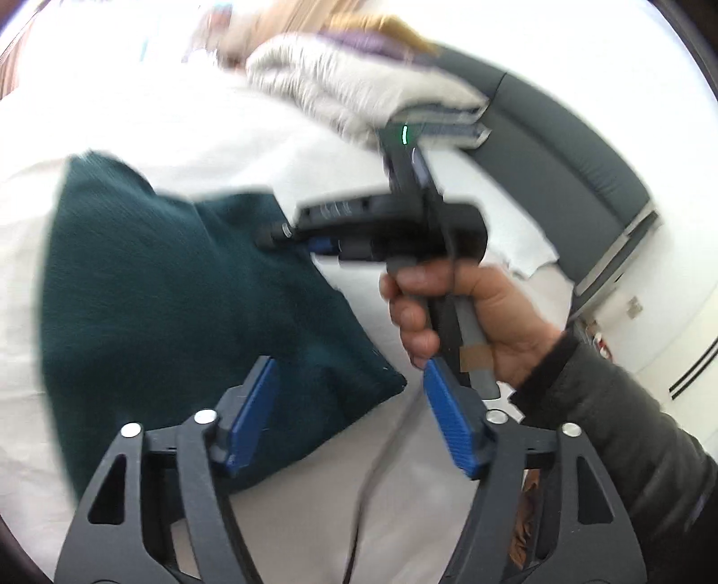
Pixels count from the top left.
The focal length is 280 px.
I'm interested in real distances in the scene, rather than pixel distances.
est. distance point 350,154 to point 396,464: 81 cm
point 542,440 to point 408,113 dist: 93 cm
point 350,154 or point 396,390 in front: Point 396,390
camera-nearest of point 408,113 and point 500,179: Point 408,113
